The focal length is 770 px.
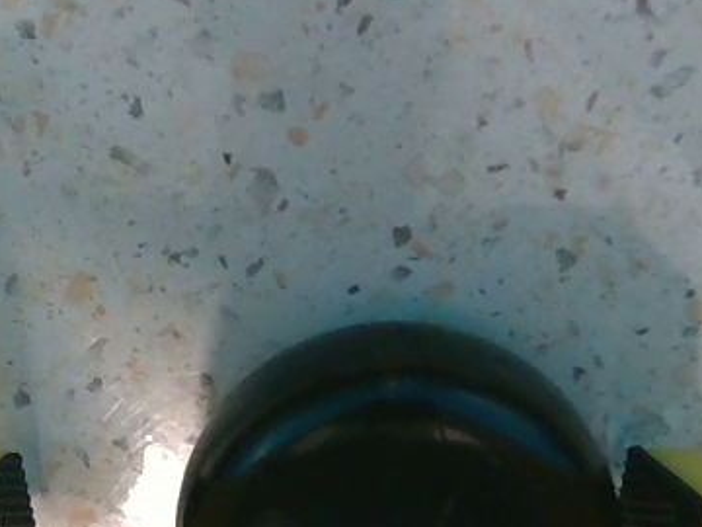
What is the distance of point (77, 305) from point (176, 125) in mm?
25

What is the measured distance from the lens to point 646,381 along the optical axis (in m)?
0.098

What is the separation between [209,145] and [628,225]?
50 millimetres

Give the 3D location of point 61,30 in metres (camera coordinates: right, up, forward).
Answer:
(-0.032, 0.026, 0.082)

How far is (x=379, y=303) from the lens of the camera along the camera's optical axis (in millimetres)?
93

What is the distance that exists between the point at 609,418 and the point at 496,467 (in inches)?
0.92

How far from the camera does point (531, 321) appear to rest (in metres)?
0.095

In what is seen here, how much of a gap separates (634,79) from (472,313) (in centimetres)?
3.3

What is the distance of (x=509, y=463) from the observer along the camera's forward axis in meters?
0.084

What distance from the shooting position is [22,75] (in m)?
0.083

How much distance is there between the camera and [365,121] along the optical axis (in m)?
0.087

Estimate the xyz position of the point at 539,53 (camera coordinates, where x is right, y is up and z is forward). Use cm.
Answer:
(2.1, 2.4, 8.5)

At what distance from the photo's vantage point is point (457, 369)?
8.6 centimetres

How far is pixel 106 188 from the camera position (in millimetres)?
87

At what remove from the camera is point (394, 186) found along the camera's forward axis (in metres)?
0.089

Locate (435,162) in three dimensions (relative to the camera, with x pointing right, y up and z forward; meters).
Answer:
(0.010, 0.012, 0.088)

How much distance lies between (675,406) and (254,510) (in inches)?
2.13

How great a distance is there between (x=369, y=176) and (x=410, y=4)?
2.0 centimetres
